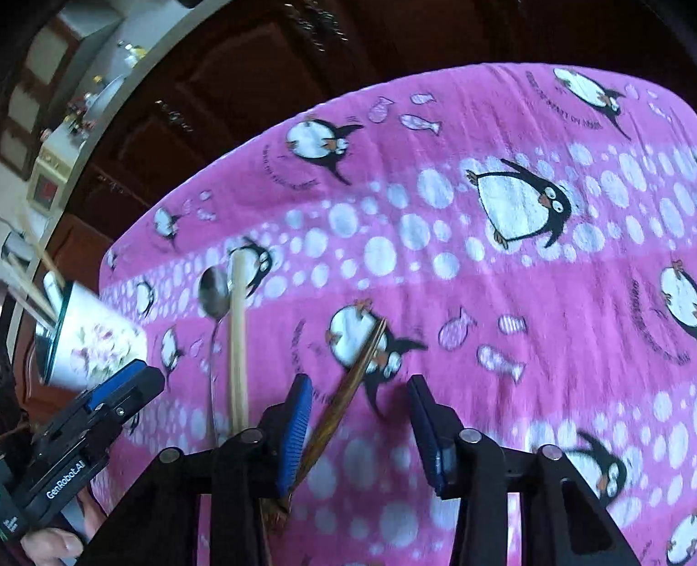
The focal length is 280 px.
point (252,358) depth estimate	0.167 m
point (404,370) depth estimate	0.126 m
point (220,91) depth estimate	0.502 m
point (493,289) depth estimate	0.122 m
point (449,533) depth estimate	0.079 m
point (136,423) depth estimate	0.204 m
